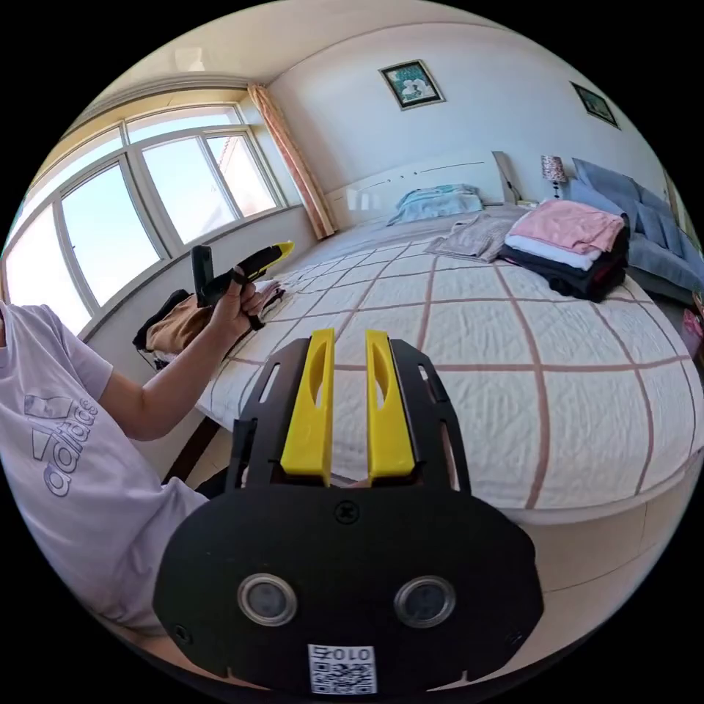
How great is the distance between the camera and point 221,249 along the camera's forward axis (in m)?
1.20

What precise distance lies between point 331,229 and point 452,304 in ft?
6.65

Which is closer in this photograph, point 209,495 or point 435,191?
point 209,495

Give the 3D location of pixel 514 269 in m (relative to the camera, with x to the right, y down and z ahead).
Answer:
(0.405, -0.226, 0.387)

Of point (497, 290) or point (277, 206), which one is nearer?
point (497, 290)

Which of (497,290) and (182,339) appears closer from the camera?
(497,290)

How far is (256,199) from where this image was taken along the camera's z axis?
1.57 meters

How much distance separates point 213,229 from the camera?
127.5 cm

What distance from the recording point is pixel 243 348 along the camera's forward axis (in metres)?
0.58

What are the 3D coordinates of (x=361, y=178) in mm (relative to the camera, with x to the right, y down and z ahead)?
(97, -1879, 1640)

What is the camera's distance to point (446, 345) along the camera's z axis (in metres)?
0.29

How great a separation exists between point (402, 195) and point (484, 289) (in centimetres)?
190.5

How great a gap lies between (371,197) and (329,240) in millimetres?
670

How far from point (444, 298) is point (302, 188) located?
2.09 metres

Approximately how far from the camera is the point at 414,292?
17.41 inches

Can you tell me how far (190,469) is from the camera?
107.7cm

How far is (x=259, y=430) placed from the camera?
0.07 meters

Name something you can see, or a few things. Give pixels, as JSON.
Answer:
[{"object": "pale T-shirt", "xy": [66, 455]}, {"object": "checked bedspread", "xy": [587, 381]}, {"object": "beige-grey knit sweater", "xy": [477, 237]}]
